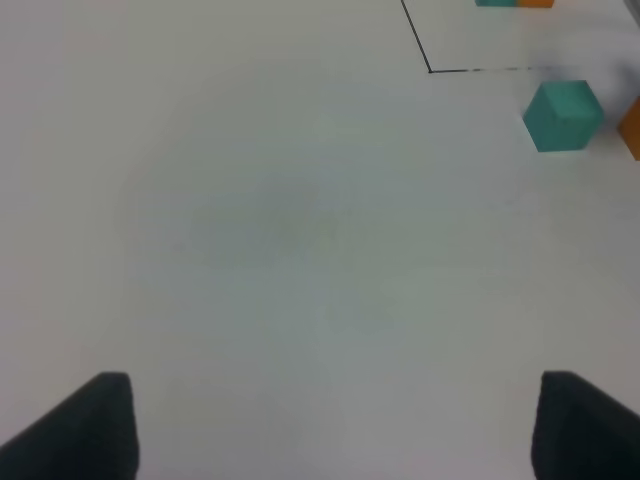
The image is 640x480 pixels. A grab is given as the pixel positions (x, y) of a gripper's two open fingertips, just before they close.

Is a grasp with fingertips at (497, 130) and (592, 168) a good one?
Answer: No

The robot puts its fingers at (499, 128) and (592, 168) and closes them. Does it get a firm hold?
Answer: No

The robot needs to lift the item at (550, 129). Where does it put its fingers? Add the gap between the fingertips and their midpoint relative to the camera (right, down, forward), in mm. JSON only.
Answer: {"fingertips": [[522, 90], [587, 163]], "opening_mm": 89, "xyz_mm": [188, -97, 502]}

